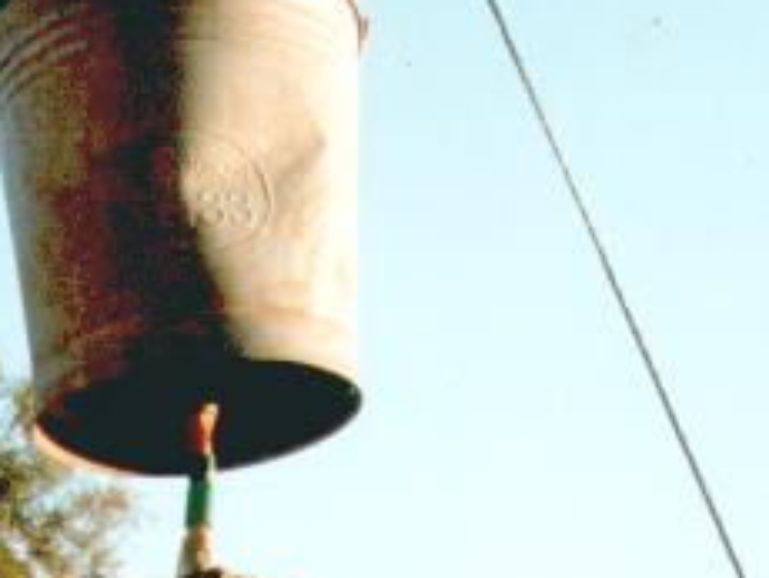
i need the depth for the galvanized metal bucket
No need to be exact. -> The depth of the galvanized metal bucket is 5 feet.
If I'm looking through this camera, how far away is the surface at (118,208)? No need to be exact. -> The surface at (118,208) has a depth from the camera of 5 feet.
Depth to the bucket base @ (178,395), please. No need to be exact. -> The depth of the bucket base @ (178,395) is 5 feet.
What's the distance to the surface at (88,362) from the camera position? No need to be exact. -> The camera's distance to the surface at (88,362) comes out to 5 feet.
